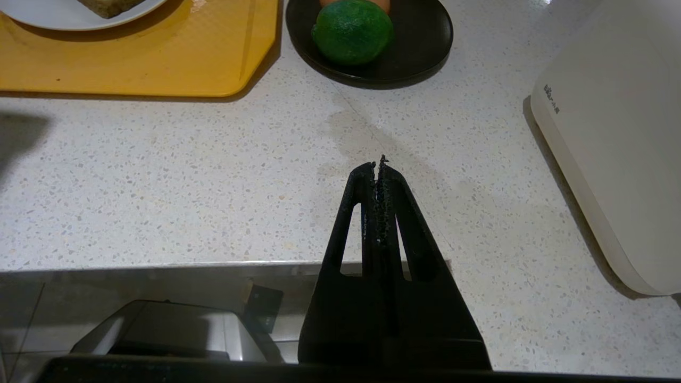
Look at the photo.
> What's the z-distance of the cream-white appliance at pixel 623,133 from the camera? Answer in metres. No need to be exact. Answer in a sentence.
The cream-white appliance at pixel 623,133 has a depth from the camera of 0.26 metres.
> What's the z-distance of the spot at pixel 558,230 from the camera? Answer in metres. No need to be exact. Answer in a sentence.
The spot at pixel 558,230 has a depth from the camera of 0.32 metres.
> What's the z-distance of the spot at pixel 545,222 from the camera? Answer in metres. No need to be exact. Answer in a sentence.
The spot at pixel 545,222 has a depth from the camera of 0.32 metres.
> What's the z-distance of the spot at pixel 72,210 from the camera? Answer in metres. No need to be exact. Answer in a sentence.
The spot at pixel 72,210 has a depth from the camera of 0.29 metres.
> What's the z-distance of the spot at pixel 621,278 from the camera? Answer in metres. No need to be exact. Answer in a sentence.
The spot at pixel 621,278 has a depth from the camera of 0.28 metres.
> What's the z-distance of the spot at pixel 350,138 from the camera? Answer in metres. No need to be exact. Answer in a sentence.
The spot at pixel 350,138 has a depth from the camera of 0.34 metres.
